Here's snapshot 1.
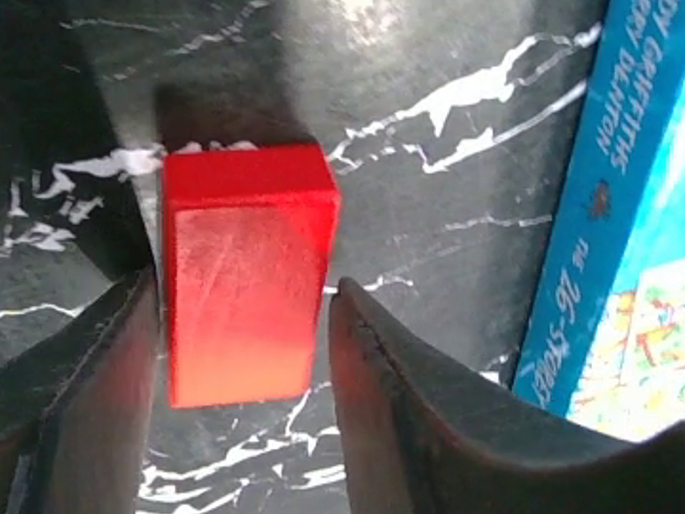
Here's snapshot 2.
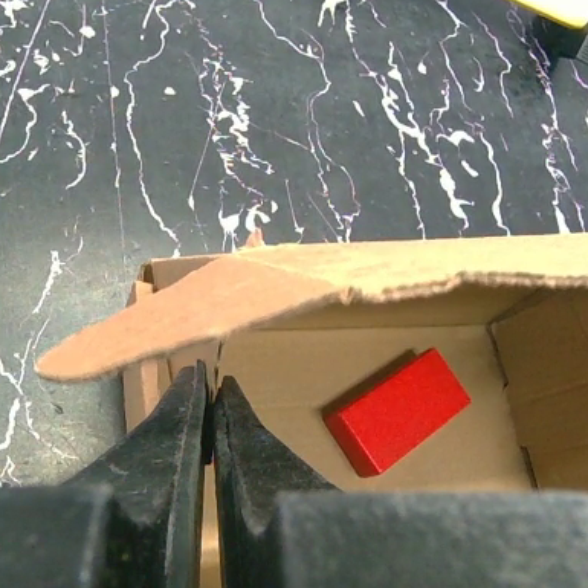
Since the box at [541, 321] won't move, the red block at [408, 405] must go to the right in the image to meet it.
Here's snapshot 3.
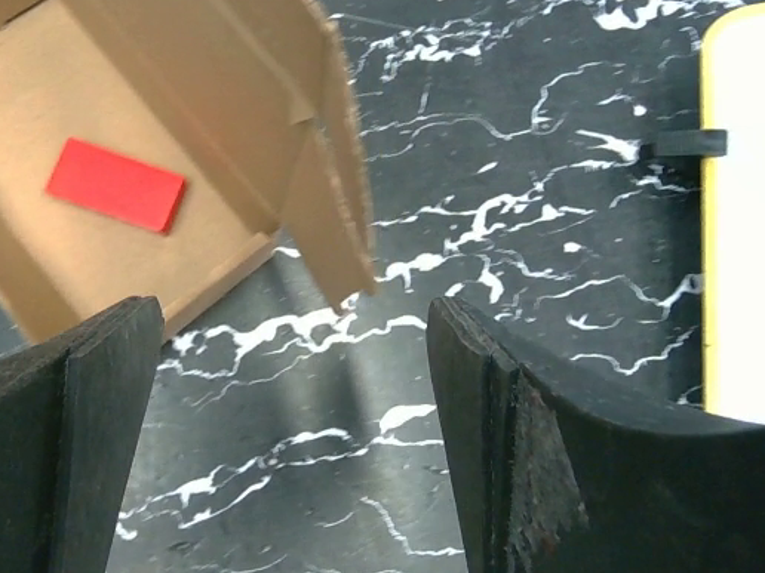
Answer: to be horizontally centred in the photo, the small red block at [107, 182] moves right.
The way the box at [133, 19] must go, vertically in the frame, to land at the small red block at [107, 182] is down.
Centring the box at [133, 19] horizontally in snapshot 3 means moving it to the right.
